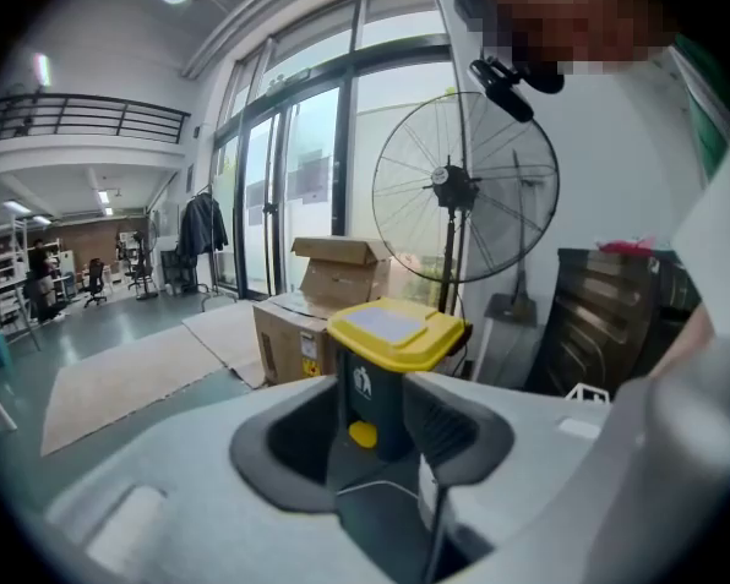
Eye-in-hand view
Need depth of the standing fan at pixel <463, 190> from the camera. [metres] 0.610 metres.
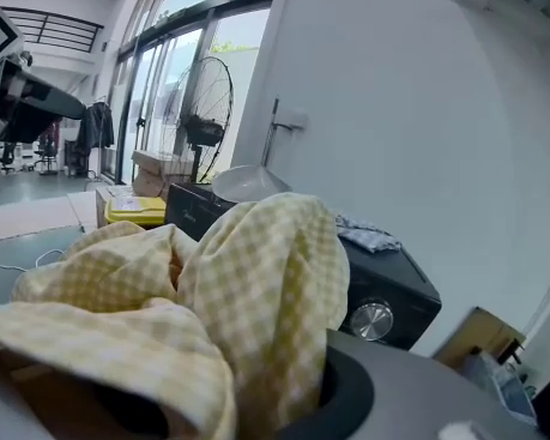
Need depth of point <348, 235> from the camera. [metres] 0.355 metres.
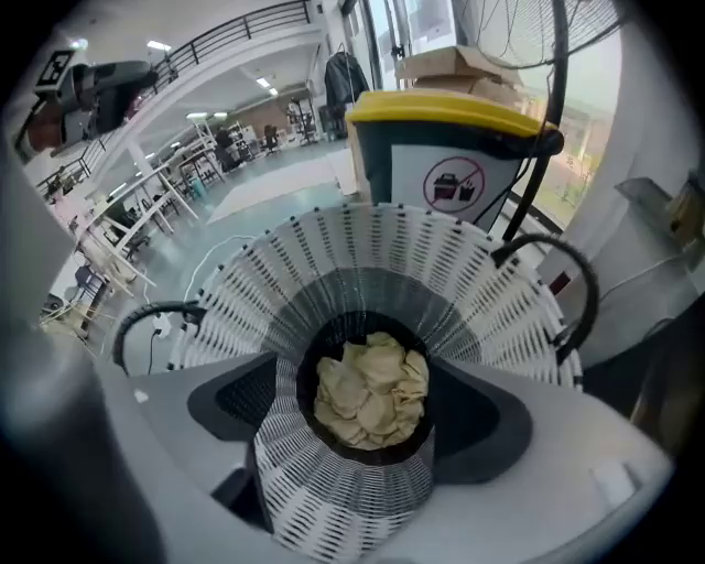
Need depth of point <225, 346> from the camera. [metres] 0.200 metres.
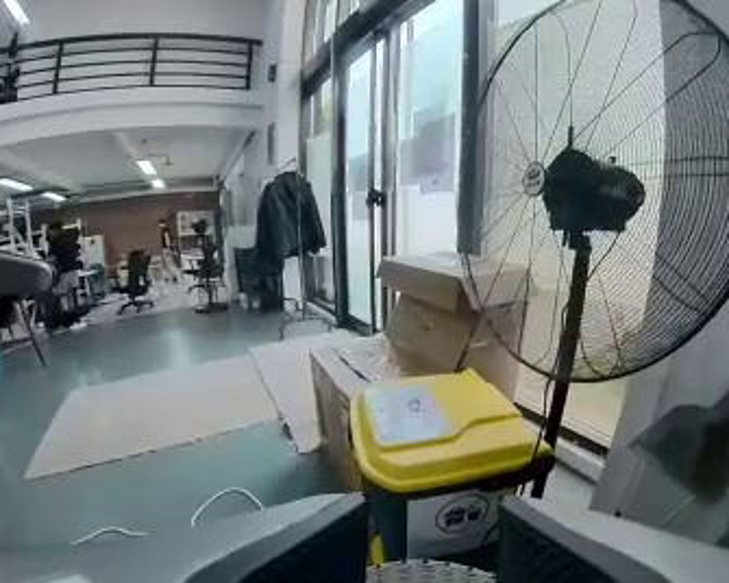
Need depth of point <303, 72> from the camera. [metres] 3.401 metres.
